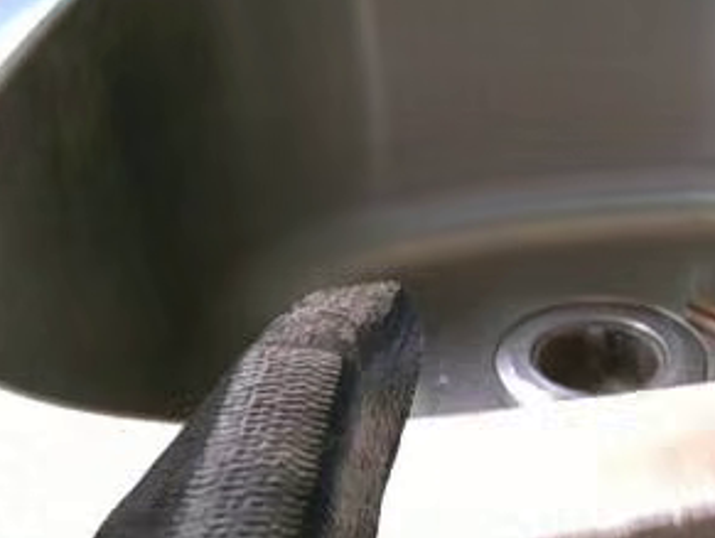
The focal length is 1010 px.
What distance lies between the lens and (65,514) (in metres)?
0.126

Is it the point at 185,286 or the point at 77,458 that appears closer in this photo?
the point at 77,458

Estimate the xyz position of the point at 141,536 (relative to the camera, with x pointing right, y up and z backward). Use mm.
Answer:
(-13, -17, -67)

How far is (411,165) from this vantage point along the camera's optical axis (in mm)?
560

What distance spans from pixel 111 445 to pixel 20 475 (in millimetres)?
11

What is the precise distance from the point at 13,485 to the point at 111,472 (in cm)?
1.2

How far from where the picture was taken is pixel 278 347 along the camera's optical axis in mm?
87

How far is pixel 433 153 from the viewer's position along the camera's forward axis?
56.0cm

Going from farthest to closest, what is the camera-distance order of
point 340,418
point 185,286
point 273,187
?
point 273,187, point 185,286, point 340,418

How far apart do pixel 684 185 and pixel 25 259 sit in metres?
0.400

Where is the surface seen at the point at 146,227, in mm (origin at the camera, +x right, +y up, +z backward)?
(-80, 17, -408)

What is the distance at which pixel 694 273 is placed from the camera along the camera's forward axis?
1.745 feet

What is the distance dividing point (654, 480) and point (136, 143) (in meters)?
0.325

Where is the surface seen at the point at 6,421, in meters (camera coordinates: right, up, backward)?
(-0.046, -0.020, -0.145)

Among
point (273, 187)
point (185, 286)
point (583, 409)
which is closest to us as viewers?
point (583, 409)

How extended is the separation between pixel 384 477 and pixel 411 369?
16 mm

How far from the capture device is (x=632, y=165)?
568 mm

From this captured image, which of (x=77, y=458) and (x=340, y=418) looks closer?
(x=340, y=418)

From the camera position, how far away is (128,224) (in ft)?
1.257

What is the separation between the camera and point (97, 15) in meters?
0.394

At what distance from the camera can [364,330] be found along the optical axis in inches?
3.70

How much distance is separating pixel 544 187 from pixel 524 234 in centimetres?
3.1

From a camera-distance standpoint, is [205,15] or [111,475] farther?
[205,15]
